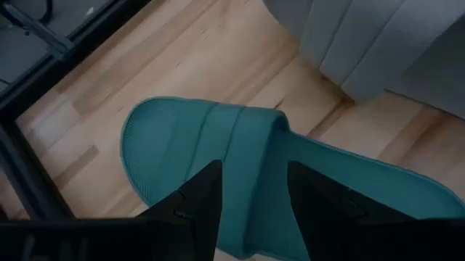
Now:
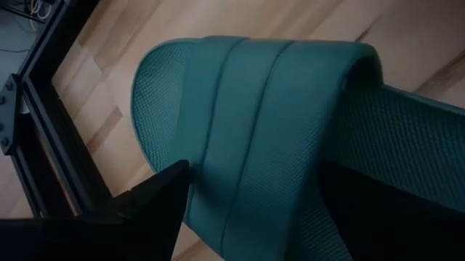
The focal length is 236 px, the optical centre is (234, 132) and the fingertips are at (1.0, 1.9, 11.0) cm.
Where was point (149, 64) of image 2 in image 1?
[140, 112]
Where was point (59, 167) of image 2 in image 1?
[23, 196]
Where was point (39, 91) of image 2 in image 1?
[6, 127]
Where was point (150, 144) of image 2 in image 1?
[137, 173]
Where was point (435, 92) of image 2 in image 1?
[317, 135]
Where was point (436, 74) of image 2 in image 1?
[316, 126]
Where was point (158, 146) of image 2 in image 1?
[143, 176]
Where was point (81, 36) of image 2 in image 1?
[60, 85]
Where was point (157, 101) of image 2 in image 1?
[145, 141]
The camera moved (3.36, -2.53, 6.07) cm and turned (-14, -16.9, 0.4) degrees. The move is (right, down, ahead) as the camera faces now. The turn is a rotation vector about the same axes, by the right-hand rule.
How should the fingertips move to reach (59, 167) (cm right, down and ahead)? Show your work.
In image 1: (23, 196)
Lens distortion: small
With the camera's turn undone = (23, 196) rotated by (14, 16.9, -0.4) degrees = (129, 132)
Shift in x = 129 − 59 = 70 px
Pixels from centre = 129 − 234 = -105 px
Depth = (focal length × move right − pixels from centre × move ahead) / shift = (236 × 3.36 − (-105) × 6.07) / 70 = (792.96 − (-637.35)) / 70 = 1430.31 / 70 = 20.4 cm
Right of the camera ≈ -15.3 cm
Down from the camera ≈ 3.0 cm
From the fingertips = (right, down, depth) − fingertips = (-15.3, 3.0, 20.4) − (1.0, 1.9, 11.0) = (-16.3, 1.1, 9.4) cm
Between the fingers? no
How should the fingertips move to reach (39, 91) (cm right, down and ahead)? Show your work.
In image 1: (6, 127)
Lens distortion: small
With the camera's turn undone = (6, 127) rotated by (14, 16.9, -0.4) degrees = (109, 75)
Shift in x = 109 − 39 = 70 px
Pixels from centre = 109 − 234 = -125 px
Depth = (focal length × move right − pixels from centre × move ahead) / shift = (236 × 3.36 − (-125) × 6.07) / 70 = (792.96 − (-758.75)) / 70 = 1551.71 / 70 = 22.2 cm
Right of the camera ≈ -18.6 cm
Down from the camera ≈ -3.9 cm
From the fingertips = (right, down, depth) − fingertips = (-18.6, -3.9, 22.2) − (1.0, 1.9, 11.0) = (-19.6, -5.8, 11.2) cm
Between the fingers? no
